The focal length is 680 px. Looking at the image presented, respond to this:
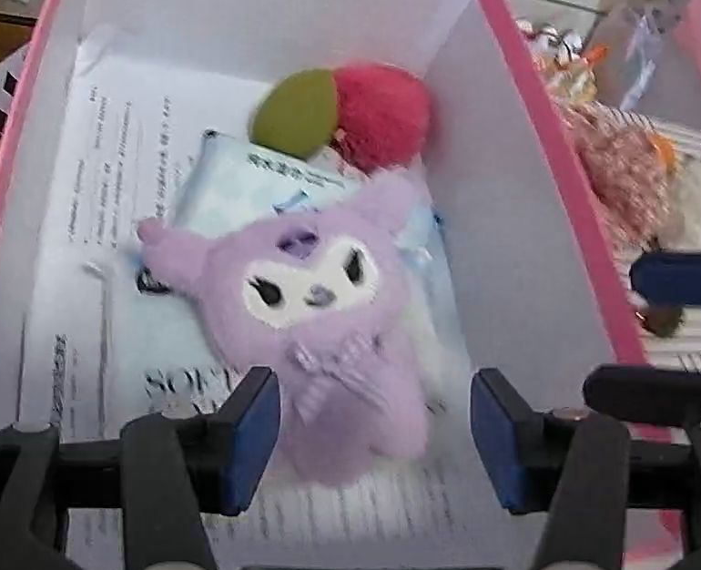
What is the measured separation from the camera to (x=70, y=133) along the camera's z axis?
0.307m

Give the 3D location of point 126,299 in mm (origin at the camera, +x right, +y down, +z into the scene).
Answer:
(-85, 6, 250)

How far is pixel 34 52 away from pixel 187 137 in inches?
5.41

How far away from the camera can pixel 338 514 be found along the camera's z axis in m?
0.258

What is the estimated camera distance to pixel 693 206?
0.384m

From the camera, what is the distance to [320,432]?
22.7cm

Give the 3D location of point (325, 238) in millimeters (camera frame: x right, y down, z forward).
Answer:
(-9, -17, 243)

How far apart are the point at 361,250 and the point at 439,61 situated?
6.34 inches

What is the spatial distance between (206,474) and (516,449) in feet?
0.174

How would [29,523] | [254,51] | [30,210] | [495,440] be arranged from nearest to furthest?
[29,523]
[495,440]
[30,210]
[254,51]

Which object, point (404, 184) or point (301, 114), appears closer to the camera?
point (404, 184)

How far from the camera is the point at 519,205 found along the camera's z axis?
283 millimetres

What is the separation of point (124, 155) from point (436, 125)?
0.165 meters

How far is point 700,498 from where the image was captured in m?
0.079

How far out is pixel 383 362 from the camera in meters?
0.237

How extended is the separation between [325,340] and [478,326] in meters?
0.103

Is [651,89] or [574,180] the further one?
[651,89]

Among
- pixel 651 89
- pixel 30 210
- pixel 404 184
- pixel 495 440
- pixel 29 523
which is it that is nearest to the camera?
pixel 29 523

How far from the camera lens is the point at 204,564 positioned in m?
0.065

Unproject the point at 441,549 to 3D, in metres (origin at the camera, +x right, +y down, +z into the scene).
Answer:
(0.036, 0.108, 0.261)

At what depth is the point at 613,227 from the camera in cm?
34.9

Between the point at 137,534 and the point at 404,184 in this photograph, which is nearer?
the point at 137,534

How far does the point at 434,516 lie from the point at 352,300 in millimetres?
102
